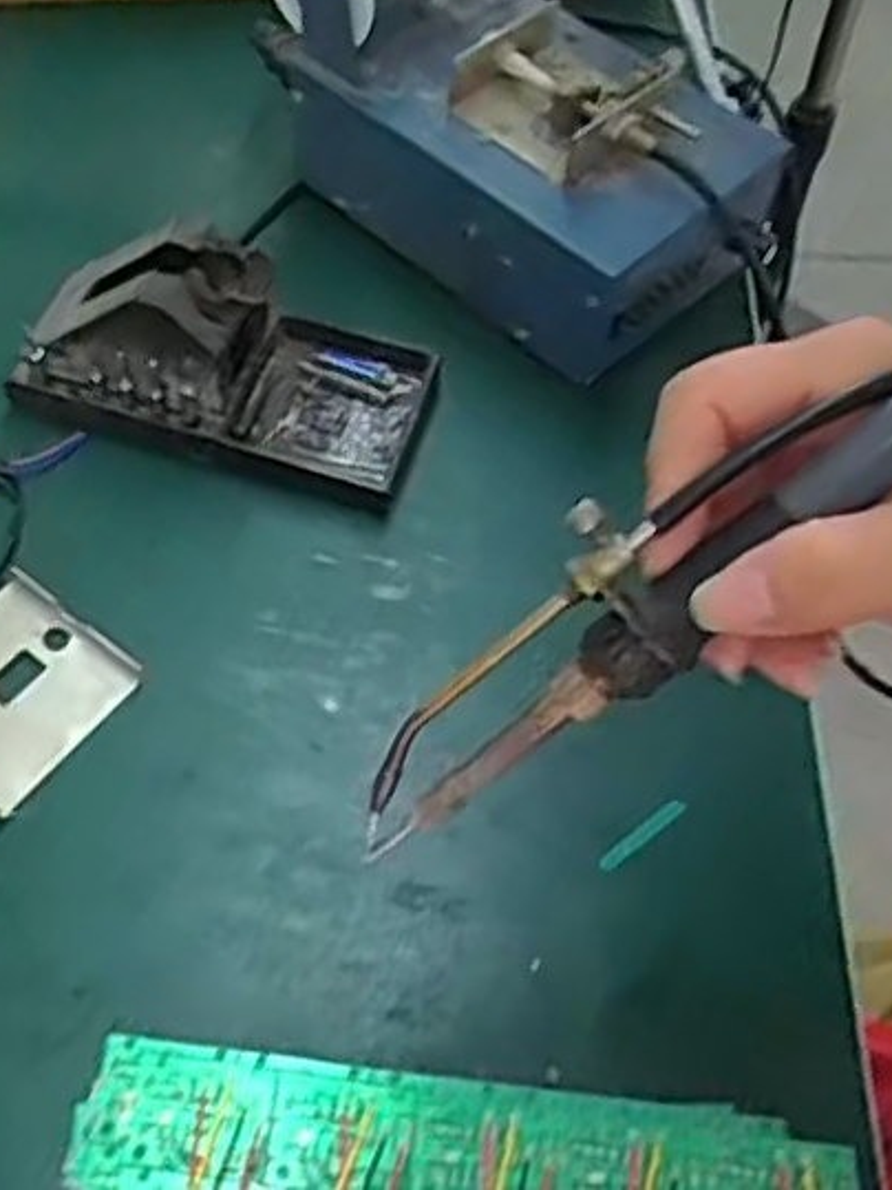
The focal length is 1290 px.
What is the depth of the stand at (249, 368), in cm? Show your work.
Opposite edges: (50, 299), (432, 410)
Real size ~ 15.5 cm
Apparent size = sqrt((432 - 50)**2 + (410 - 299)**2) = 398 px
Distance from the camera = focal length * real size / apparent size = 1290 * 15.5 / 398 = 50.2 cm
